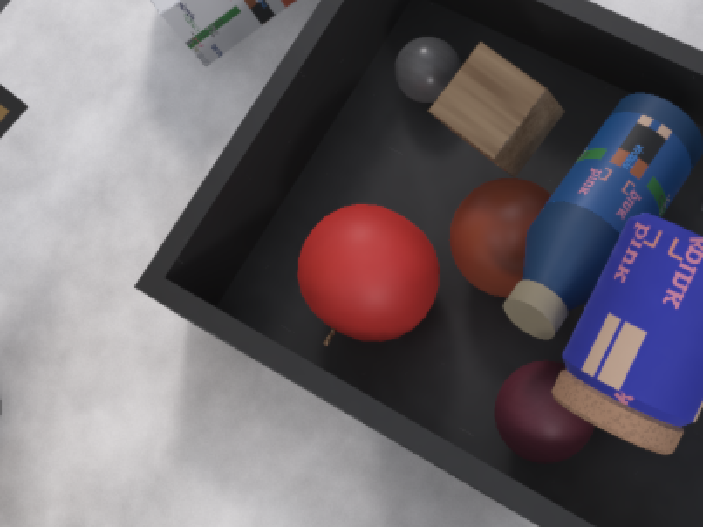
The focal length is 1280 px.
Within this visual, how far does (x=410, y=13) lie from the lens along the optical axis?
80.2cm

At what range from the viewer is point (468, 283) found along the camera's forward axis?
0.740 meters

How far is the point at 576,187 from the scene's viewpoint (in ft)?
2.115

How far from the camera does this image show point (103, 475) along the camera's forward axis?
0.771 m

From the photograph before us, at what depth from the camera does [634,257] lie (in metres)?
0.588

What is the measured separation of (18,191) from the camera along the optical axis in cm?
84.3

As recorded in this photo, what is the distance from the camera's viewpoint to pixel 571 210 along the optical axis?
25.01 inches

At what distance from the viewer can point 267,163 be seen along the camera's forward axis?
29.50 inches

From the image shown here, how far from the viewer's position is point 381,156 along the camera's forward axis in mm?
779
